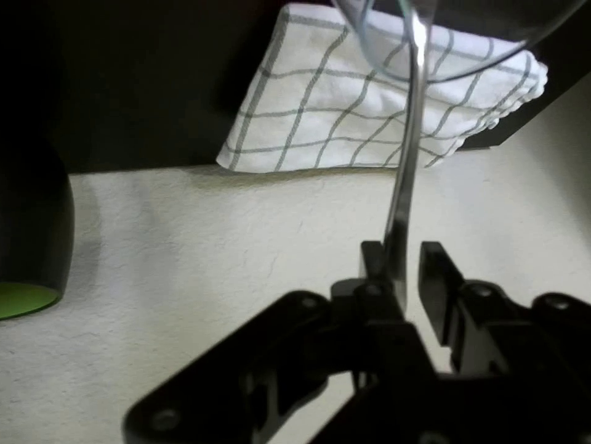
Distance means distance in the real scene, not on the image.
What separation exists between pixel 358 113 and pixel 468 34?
3.53 inches

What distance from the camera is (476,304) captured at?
0.12 meters

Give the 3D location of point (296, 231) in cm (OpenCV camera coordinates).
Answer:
(0.1, 0.9, 40.0)

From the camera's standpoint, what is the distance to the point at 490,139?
472mm

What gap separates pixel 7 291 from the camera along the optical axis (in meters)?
0.25

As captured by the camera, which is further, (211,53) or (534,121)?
(534,121)

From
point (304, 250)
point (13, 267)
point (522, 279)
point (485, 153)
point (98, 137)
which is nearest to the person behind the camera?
point (13, 267)

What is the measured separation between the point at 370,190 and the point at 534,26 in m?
0.19

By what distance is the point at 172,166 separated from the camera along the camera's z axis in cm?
38.5

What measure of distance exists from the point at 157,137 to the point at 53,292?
13.1 centimetres

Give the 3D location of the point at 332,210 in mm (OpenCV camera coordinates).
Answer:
(34, -11, 419)

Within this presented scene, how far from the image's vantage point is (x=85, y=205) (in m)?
0.36

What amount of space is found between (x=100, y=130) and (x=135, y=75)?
6.2 centimetres

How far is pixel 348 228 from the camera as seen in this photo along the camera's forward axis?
41.7 centimetres

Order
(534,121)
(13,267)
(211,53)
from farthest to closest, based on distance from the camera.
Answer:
(534,121) > (211,53) > (13,267)

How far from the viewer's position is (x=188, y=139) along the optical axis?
13.71 inches

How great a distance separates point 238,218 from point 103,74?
6.29 inches

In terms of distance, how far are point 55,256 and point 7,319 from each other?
3.12 inches

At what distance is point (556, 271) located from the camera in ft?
1.54

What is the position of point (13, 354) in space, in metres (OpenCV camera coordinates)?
(-0.185, 0.087, 0.307)

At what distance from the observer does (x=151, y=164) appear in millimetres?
373

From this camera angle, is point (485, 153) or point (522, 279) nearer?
point (522, 279)

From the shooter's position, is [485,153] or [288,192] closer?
[288,192]
